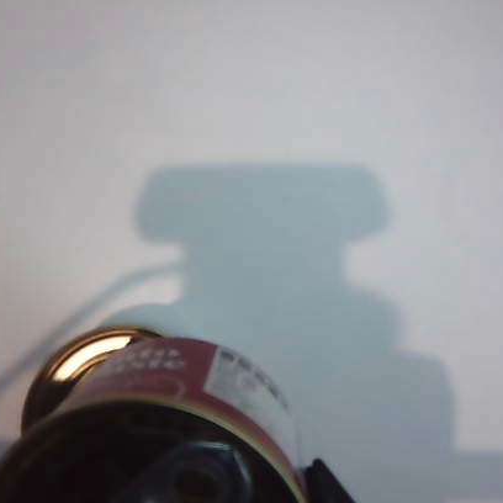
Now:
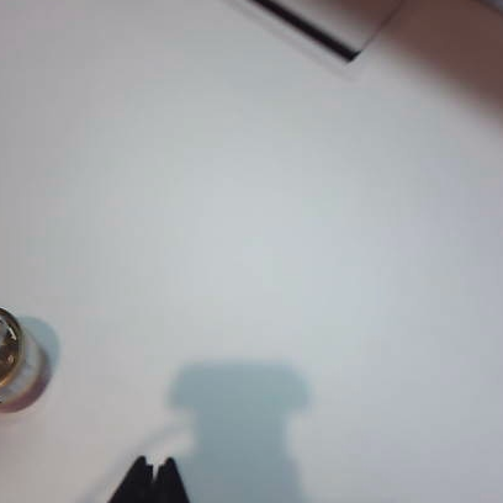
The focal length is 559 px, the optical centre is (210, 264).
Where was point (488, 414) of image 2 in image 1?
out of view
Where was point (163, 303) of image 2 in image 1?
[446, 289]
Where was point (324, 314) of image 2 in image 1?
out of view
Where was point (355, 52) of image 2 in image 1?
out of view
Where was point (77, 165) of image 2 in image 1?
out of view
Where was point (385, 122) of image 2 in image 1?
out of view
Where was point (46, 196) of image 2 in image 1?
[208, 19]
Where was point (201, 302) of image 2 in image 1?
out of view
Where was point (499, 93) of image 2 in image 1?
out of view
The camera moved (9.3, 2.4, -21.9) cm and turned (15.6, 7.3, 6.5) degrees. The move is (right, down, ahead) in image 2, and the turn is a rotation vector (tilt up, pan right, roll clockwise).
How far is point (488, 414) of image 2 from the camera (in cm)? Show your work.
Same point in image 1: out of view, so can't triangulate
Depth ≈ 38.9 cm
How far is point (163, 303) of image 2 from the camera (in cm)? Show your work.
Same point in image 1: (446, 289)
Lens distortion: small
Without the rotation = (446, 289) rotated by (-15.6, -7.3, -6.5) degrees = (384, 419)
Disparity in x = 384 − 163 = 221 px
Pixels from centre = 384 − 210 = 174 px
Depth = (focal length × move right − pixels from centre × move ahead) / disparity = (559 × 9.3 − 174 × (-21.9)) / 221 = (5198.7 − (-3810.6)) / 221 = 9009.3 / 221 = 40.8 cm
